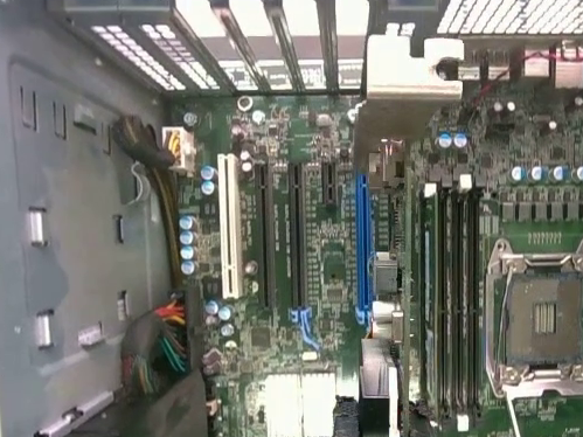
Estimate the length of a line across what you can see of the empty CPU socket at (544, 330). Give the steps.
Real size ≈ 8.1 cm
Opposite edges: (544, 252), (544, 377)
Apparent size = 377 − 252 = 125 px
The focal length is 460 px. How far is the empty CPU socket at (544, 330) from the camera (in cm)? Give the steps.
Depth = focal length × real size ÷ apparent size = 460 × 8.1 ÷ 125 = 29.8 cm
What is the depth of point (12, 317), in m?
0.154
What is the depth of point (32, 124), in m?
0.166
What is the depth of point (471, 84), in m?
0.280
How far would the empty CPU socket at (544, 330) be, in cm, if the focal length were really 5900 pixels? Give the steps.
Depth = focal length × real size ÷ apparent size = 5900 × 8.1 ÷ 125 = 382.3 cm
